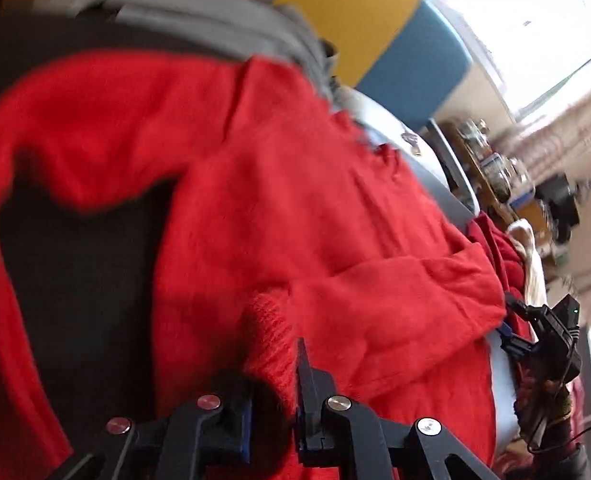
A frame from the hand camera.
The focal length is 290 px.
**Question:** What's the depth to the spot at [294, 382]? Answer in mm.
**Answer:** 89

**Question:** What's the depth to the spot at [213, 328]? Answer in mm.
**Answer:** 137

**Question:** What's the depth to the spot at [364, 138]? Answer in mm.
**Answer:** 379

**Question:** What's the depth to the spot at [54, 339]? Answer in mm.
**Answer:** 95

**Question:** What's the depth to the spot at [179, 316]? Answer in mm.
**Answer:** 133

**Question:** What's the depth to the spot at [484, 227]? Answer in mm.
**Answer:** 547

